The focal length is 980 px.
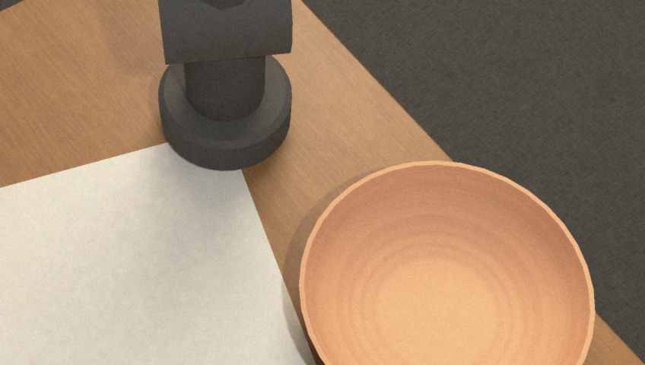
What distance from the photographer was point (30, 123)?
0.67 metres

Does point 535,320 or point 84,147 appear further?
point 84,147

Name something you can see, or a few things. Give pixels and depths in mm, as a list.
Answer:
- bowl (444, 273): 631 mm

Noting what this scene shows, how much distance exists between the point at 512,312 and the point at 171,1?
0.28 metres

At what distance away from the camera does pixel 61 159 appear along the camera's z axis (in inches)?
25.98

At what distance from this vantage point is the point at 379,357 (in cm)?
59.8

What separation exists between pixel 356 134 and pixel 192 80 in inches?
5.10

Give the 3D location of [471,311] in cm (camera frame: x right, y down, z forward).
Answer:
(9.4, 8.1, 61.9)

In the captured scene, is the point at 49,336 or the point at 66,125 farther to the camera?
the point at 66,125

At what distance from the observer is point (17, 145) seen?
663mm

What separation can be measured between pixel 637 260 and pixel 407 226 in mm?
1093

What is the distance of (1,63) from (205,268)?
0.22 metres

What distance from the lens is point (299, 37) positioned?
0.72m

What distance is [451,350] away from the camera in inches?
23.81

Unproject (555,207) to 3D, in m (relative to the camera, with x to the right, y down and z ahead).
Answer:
(0.395, 0.043, 1.662)

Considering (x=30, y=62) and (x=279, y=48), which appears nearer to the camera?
(x=279, y=48)

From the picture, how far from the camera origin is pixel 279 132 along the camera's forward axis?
0.65 metres

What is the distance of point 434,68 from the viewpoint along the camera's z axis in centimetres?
179.6
